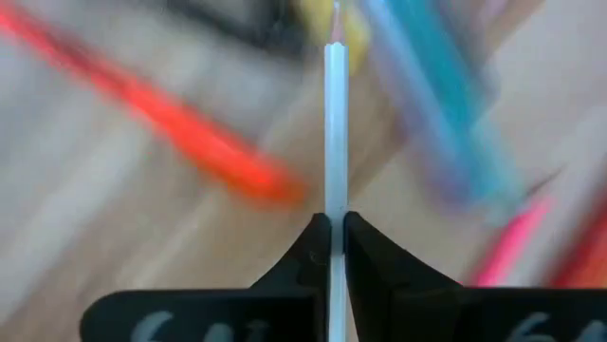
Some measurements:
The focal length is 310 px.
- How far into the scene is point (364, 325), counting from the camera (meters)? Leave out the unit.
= 0.076
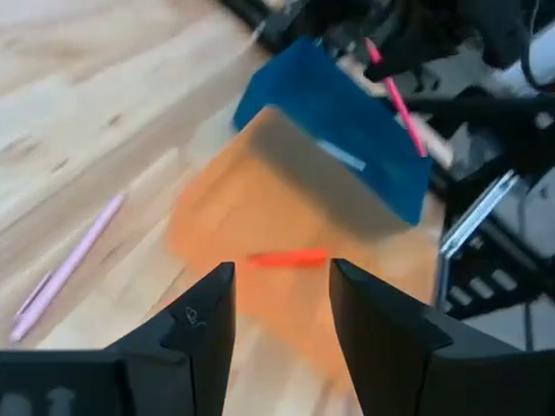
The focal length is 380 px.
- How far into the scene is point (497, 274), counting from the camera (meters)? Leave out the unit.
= 0.675
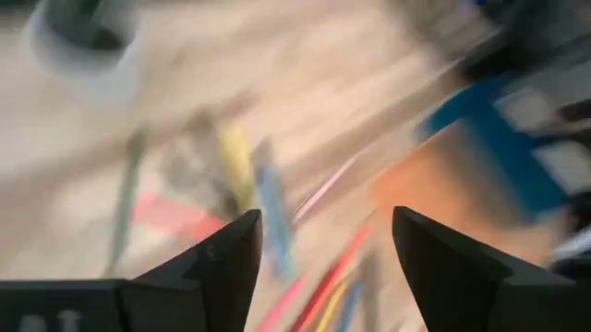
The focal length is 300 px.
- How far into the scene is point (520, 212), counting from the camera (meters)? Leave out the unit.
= 0.549
